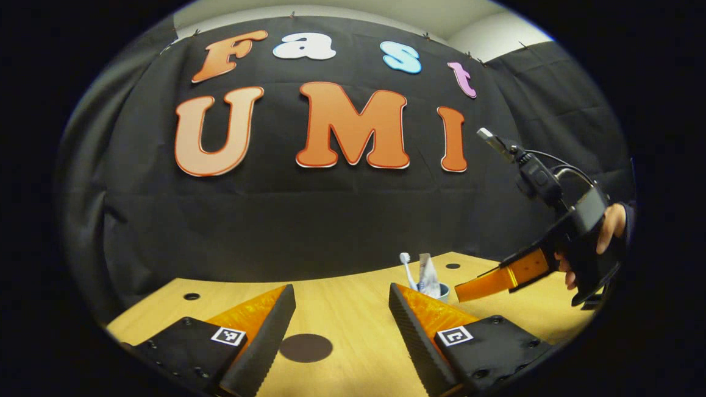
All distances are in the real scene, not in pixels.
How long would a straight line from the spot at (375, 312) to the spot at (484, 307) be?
28.2 cm

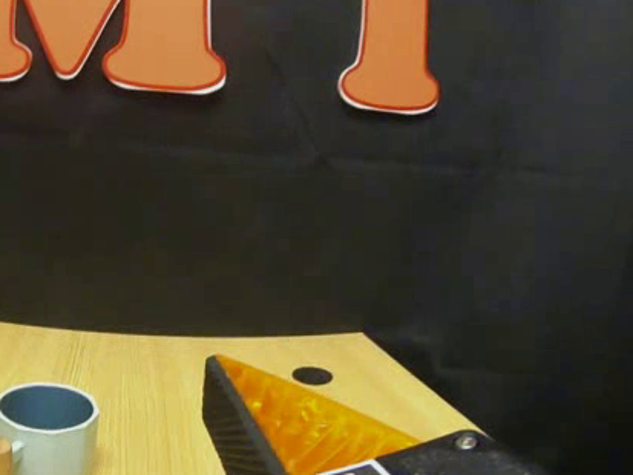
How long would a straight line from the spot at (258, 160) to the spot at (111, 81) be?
21.1 cm

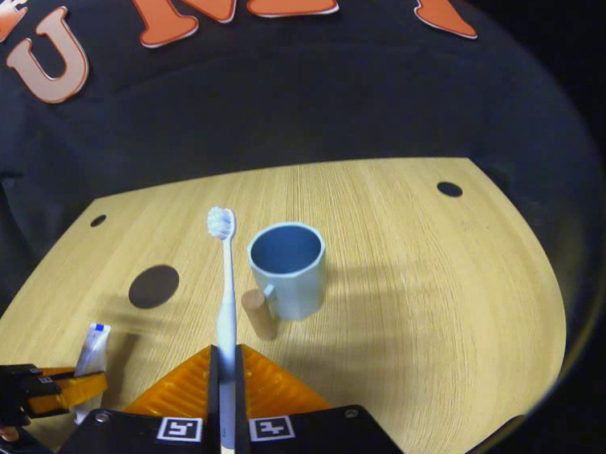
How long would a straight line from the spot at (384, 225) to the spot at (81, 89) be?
69.1 cm

